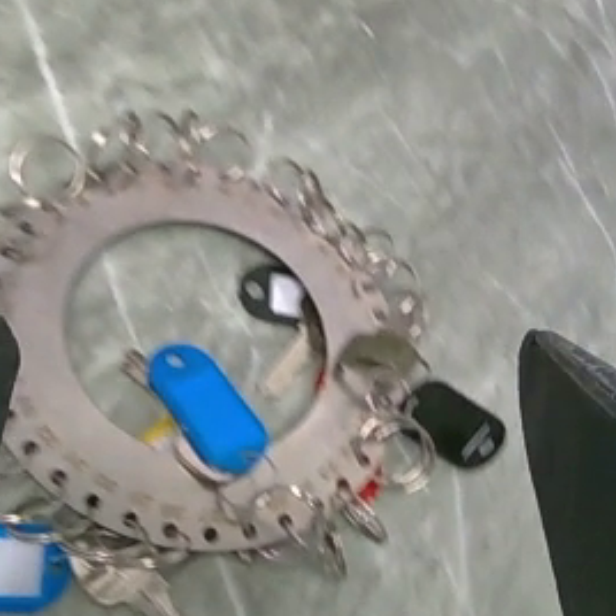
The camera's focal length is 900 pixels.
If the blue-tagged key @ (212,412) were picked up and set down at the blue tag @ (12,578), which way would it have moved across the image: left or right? left
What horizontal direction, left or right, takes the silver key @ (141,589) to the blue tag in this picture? left
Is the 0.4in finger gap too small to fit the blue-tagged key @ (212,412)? yep
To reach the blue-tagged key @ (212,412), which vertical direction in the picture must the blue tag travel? up
